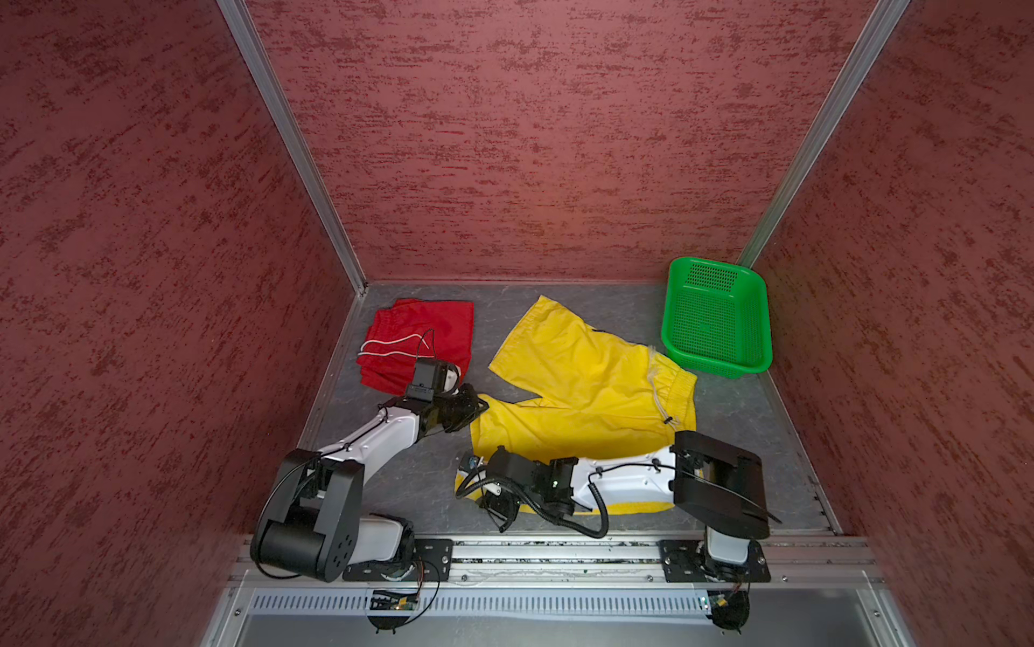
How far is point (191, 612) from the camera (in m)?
0.652
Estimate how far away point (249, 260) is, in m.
0.784
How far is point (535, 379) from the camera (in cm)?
101.2
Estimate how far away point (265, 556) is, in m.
0.423
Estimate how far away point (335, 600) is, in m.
0.713
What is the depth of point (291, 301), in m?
0.923
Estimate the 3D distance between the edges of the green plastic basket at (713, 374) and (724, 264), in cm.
38.0
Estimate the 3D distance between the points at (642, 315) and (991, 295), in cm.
67.8
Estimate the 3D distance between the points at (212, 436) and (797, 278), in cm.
131.2
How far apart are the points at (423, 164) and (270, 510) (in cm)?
79.3
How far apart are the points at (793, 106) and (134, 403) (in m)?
1.330
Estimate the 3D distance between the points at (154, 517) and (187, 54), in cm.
73.7
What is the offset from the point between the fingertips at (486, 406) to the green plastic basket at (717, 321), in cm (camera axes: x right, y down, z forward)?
64.7, -19.8, 23.4
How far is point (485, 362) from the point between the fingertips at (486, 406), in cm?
15.7
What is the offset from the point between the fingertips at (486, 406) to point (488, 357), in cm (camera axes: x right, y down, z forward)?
-1.0, -9.9, 15.5
